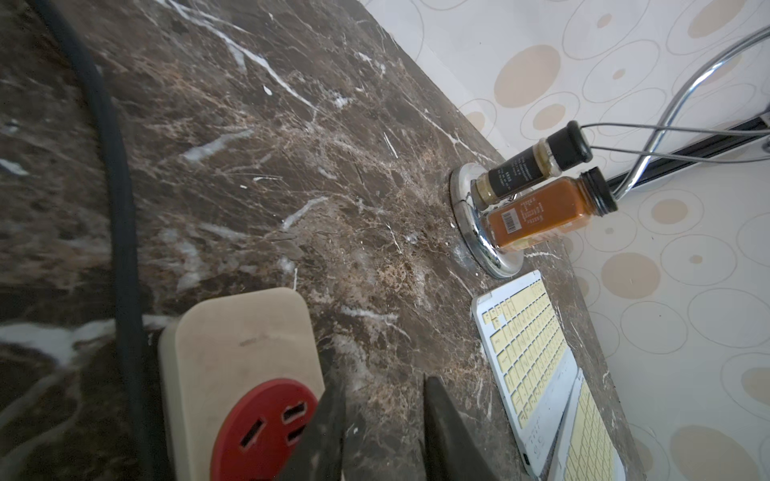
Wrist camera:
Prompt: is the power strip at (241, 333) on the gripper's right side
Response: No.

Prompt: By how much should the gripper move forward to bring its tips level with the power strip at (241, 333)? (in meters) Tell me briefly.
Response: The gripper's remaining advance to be level with the power strip at (241, 333) is 0.007 m.

